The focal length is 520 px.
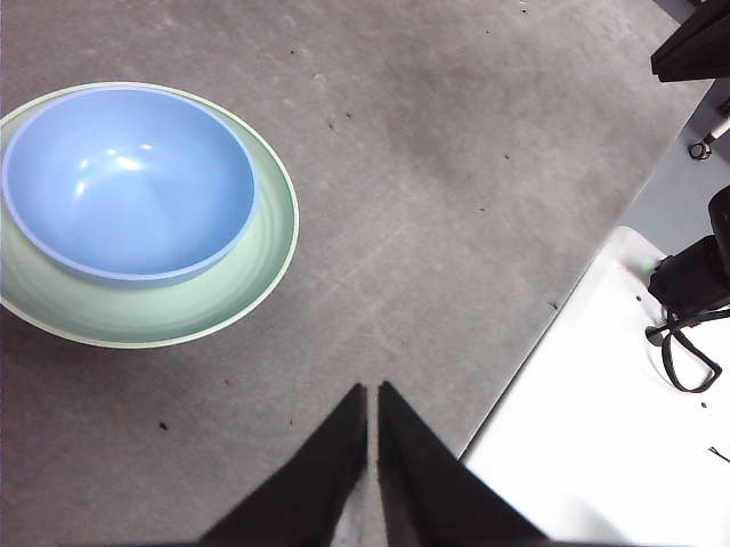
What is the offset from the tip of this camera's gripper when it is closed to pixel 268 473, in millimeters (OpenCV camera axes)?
(-64, 90, 187)

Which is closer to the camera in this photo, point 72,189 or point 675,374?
point 72,189

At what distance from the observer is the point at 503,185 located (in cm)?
49.8

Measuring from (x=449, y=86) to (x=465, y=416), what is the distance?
340 millimetres

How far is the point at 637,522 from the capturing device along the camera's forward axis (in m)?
0.381

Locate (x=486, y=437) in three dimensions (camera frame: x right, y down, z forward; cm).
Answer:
(8.1, 11.6, 37.0)

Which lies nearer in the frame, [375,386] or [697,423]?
[375,386]

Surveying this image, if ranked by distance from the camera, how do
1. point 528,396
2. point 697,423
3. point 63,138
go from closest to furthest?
point 63,138 → point 528,396 → point 697,423

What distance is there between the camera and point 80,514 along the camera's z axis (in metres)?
0.269

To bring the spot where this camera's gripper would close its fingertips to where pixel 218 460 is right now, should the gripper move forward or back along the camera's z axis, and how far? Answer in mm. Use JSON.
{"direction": "forward", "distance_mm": 181}

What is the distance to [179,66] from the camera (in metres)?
0.423

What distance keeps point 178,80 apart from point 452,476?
42.0 cm

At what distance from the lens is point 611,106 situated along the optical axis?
0.628 meters

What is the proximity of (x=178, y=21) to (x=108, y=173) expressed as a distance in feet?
0.633

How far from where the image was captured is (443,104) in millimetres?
520

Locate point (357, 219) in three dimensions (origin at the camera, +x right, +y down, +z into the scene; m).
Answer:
(-0.013, -0.044, 0.418)

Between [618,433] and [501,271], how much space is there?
157mm

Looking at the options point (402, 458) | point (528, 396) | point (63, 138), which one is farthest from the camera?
point (528, 396)

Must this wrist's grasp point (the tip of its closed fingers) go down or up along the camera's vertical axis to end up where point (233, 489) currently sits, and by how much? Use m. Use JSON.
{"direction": "down", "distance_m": 0.095}

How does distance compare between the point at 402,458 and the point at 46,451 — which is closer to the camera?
the point at 402,458

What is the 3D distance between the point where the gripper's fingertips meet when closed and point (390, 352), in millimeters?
254

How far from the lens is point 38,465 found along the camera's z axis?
0.894 feet

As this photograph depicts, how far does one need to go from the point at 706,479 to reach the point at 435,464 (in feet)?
1.467

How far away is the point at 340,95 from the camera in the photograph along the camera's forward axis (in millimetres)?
472

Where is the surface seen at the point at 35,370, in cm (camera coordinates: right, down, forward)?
(-19.0, 5.5, 29.2)

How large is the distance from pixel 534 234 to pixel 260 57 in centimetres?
29.4

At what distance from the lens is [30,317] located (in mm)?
257
